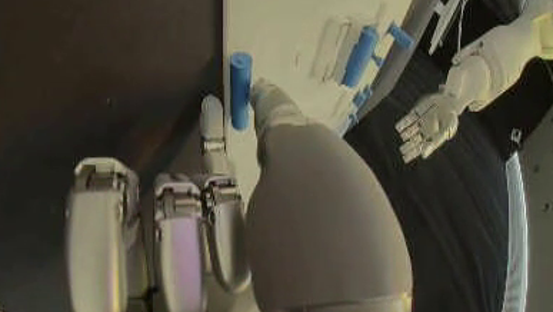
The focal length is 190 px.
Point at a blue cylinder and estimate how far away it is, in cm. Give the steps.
Location: (240, 89)
Opposite edges: (240, 52), (240, 130)
Span in the image = 130 - 52 = 78 px
Real span ≈ 5.1 cm
Distance from the camera = focal length · real span / span in the image = 190 · 5.1 / 78 = 12.4 cm
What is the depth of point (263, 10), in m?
0.11
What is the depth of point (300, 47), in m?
0.16
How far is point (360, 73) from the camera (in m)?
0.20
